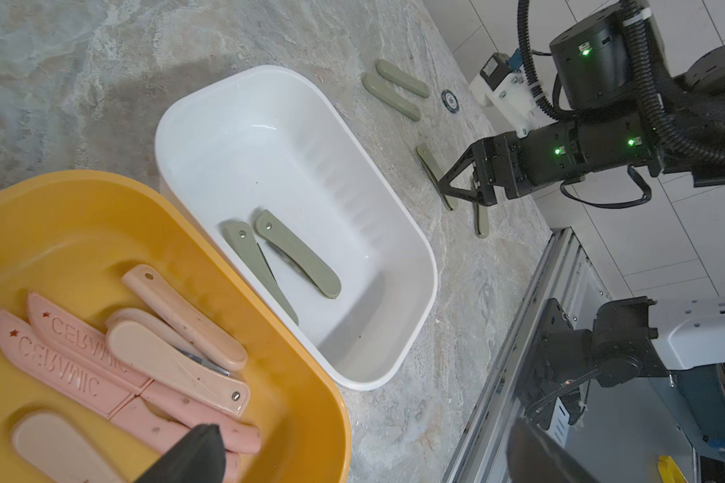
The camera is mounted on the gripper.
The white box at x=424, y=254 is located 25 centimetres from the end effector's fingertips.
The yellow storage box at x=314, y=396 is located 17 centimetres from the end effector's fingertips.
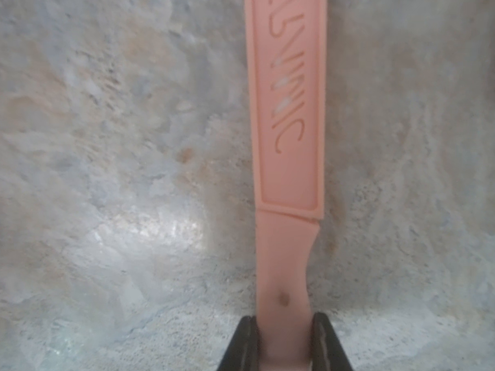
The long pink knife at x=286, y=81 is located 8 centimetres from the end effector's fingertips.
